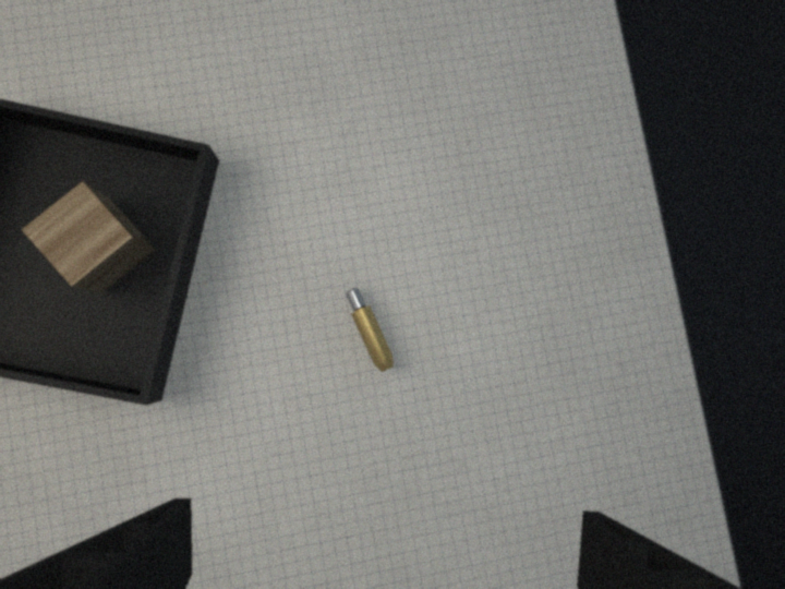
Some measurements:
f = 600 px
- fingertip move to the tray at pixel x=127, y=313: 16.4 cm left, 0.5 cm up, 24.8 cm forward.
- gripper line to the block at pixel x=88, y=239, vertical (wrist cam): 5.2 cm up.
- the plug at pixel x=370, y=331 left-right relation to gripper: Left.
- tool tip to the spot at x=484, y=19 along axis: 31.7 cm.
